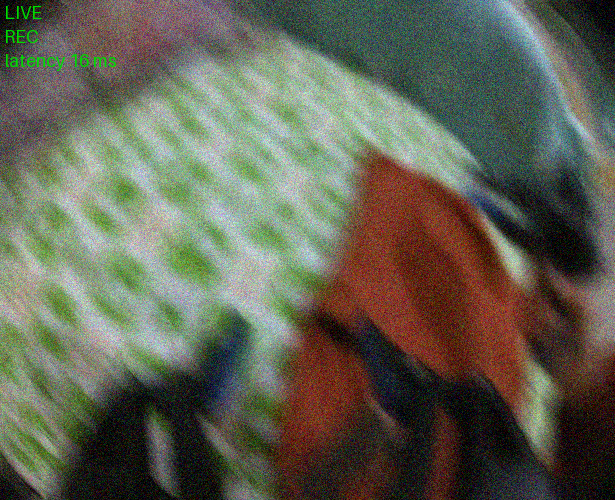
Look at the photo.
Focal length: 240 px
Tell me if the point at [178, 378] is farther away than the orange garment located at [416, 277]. Nope
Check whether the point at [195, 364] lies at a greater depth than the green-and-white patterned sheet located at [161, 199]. Nope
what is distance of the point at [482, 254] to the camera Roughly 291 mm
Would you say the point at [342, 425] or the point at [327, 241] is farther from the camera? The point at [327, 241]
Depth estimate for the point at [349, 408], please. Roughly 139 mm
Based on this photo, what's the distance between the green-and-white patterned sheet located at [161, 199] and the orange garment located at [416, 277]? Roughly 232 mm
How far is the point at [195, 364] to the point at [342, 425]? Roughly 116 mm
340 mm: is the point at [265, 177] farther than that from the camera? Nope
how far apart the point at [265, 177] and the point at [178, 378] Roughly 167 mm
